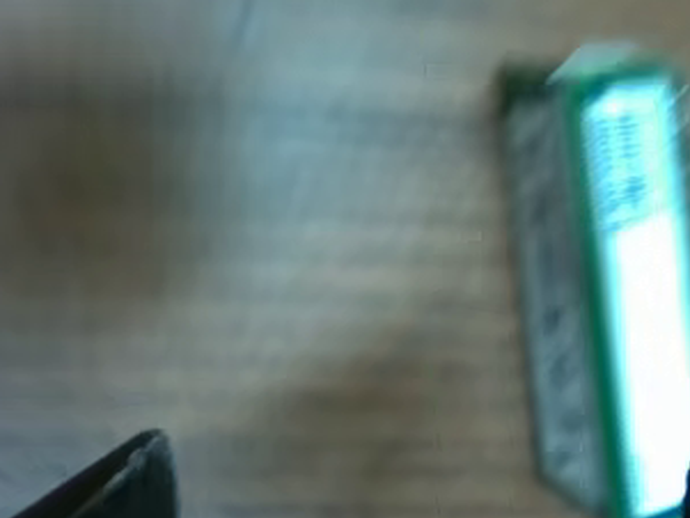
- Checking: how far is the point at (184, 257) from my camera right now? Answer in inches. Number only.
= 6.2
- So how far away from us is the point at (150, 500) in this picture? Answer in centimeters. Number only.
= 9.2
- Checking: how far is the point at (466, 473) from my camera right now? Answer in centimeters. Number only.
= 17.7
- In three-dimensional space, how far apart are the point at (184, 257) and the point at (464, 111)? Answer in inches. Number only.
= 2.7
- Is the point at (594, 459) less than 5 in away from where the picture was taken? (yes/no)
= No
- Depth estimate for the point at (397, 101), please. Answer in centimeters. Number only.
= 16.3
